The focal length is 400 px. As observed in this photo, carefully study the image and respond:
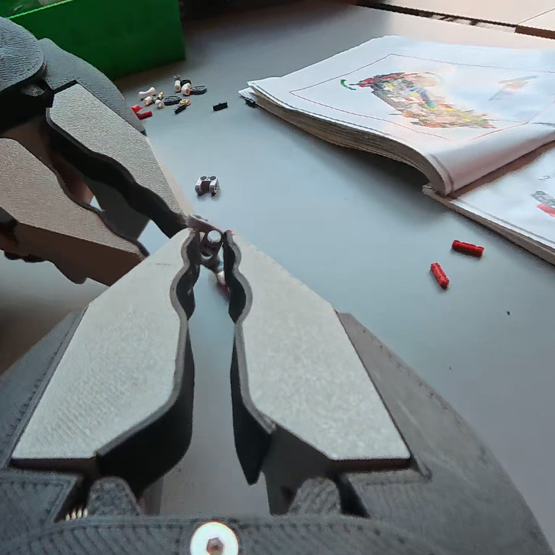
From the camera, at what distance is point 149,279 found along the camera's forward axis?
0.102 m

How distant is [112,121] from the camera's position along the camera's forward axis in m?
0.163

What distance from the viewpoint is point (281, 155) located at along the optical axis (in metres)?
0.345

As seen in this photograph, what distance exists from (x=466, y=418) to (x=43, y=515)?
6.75 inches

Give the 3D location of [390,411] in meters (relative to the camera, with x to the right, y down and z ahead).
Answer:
(0.019, 0.024, 0.077)

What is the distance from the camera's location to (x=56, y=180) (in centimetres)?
13.9

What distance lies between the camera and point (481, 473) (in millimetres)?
69

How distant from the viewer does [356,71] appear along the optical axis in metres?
0.432

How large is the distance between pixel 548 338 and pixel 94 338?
204mm

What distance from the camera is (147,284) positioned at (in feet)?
0.330

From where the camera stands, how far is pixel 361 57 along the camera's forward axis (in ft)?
1.504

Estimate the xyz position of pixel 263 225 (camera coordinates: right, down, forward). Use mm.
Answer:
(-13, -37, 282)

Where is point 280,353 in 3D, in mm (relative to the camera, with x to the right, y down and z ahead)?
(0, 16, 86)

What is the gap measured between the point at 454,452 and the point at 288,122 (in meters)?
0.360

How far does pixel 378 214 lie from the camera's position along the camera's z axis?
10.97 inches
